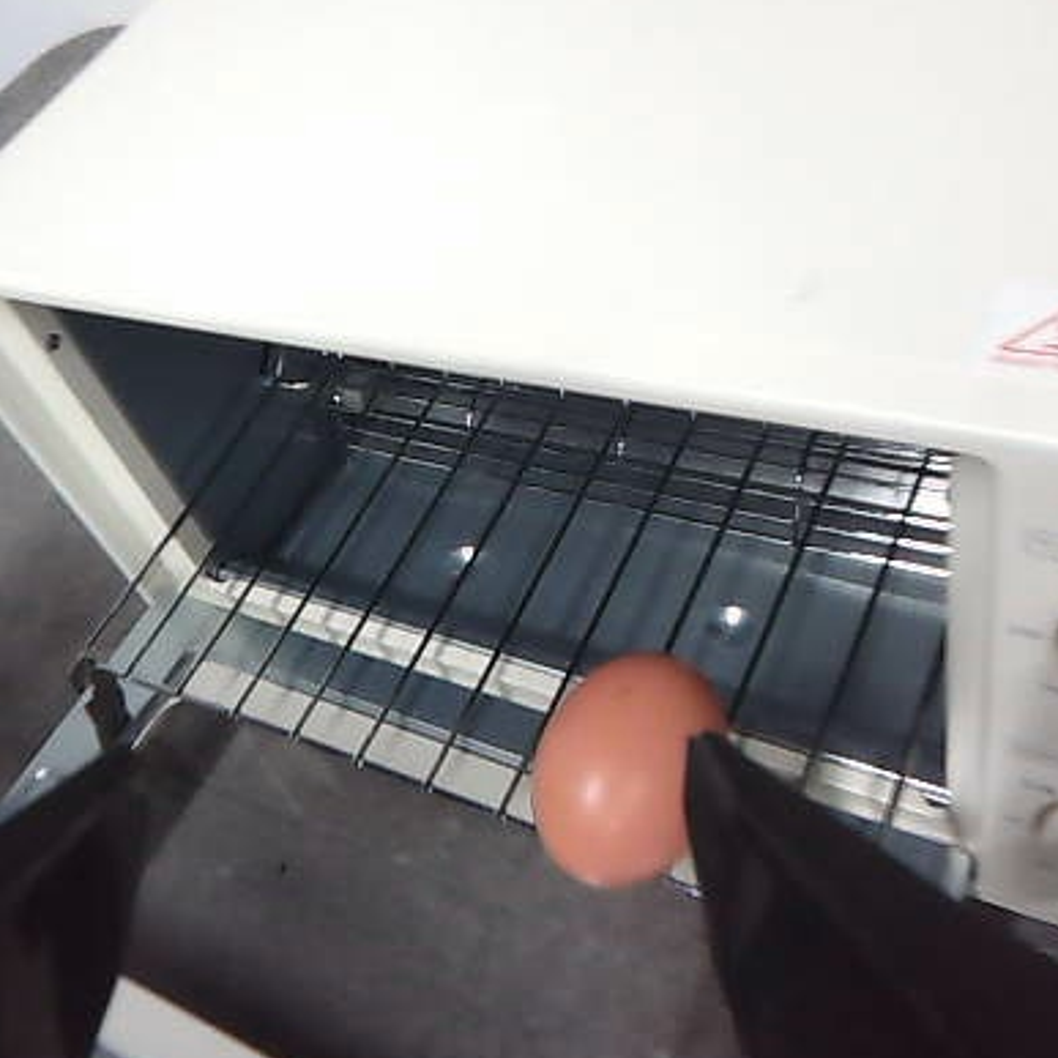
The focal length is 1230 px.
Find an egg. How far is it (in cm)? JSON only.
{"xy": [624, 769], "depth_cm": 28.6}
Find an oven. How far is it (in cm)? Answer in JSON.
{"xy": [747, 159], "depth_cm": 26.6}
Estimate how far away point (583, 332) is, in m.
0.245
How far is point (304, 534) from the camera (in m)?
0.494
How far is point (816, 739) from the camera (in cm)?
31.3
